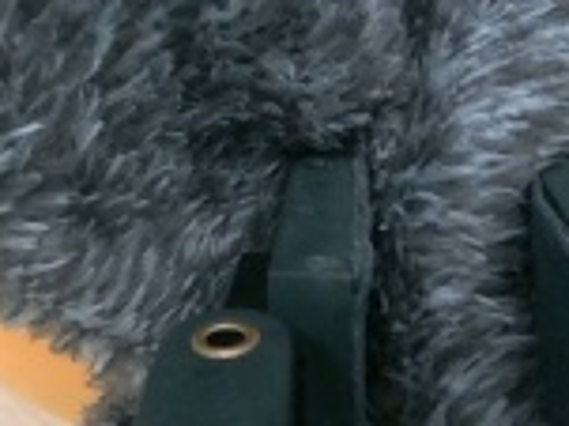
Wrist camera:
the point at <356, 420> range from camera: 8 centimeters.
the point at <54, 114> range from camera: 8 centimeters.
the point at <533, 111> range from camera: 9 centimeters.
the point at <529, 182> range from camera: 9 centimeters.
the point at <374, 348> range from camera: 10 centimeters.
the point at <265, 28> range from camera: 9 centimeters.
